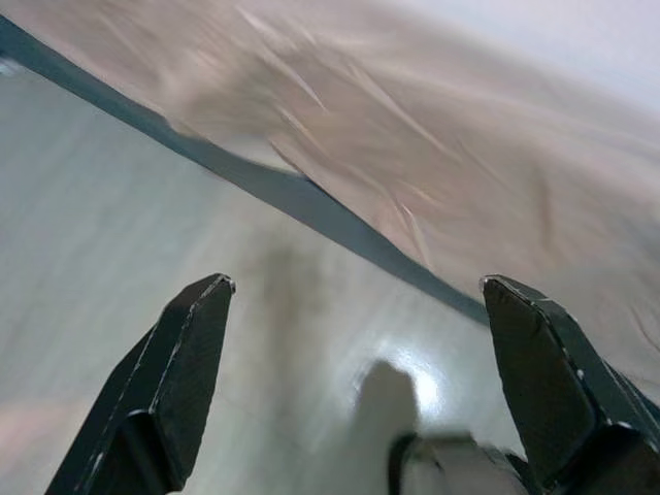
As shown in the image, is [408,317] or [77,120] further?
[77,120]

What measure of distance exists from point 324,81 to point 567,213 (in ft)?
0.623

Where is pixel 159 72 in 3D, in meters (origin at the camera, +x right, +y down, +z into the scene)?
(-0.182, -0.182, 0.438)

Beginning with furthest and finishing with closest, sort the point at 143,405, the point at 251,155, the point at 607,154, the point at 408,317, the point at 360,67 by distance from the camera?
the point at 408,317, the point at 251,155, the point at 360,67, the point at 607,154, the point at 143,405

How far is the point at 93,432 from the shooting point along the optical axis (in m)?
0.063

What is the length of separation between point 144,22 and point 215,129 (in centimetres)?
11.4

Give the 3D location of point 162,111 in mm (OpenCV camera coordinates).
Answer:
(-205, -161, 502)

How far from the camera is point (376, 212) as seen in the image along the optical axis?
1.369 feet

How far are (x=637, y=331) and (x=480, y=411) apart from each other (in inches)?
11.73

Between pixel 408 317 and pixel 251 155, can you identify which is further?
pixel 408 317

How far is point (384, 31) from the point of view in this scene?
25.8 cm

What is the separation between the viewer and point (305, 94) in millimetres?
324

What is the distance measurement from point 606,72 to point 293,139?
24.8 cm

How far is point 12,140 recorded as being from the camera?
0.847m

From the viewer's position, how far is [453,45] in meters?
0.241

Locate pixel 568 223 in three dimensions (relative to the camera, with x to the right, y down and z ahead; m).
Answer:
(0.156, -0.015, 0.275)

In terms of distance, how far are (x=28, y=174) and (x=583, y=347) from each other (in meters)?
0.995

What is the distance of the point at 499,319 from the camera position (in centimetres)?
10.5

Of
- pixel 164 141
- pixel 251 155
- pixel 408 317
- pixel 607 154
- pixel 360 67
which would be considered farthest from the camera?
pixel 164 141

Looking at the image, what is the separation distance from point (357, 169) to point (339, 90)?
91 mm

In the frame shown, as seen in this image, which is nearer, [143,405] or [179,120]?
[143,405]

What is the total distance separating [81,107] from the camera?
33.46 inches

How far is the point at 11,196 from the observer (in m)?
0.804
